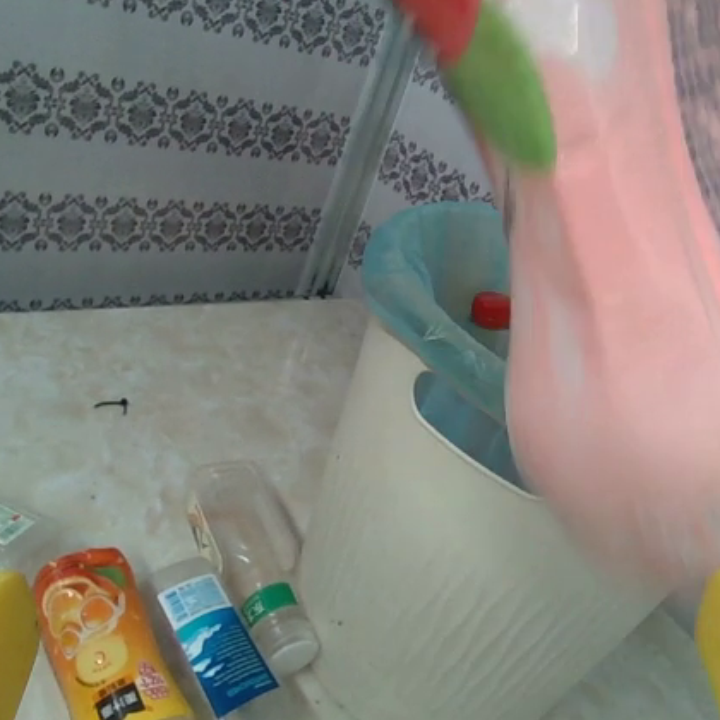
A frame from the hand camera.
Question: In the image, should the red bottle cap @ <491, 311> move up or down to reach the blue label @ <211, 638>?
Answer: down

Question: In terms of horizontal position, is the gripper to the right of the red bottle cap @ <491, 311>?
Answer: no

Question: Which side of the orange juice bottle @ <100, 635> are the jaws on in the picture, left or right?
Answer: right

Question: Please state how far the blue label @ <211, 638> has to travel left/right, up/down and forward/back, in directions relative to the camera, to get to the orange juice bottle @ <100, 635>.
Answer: left: 5.8 cm, up: 1.2 cm, back: 2.5 cm

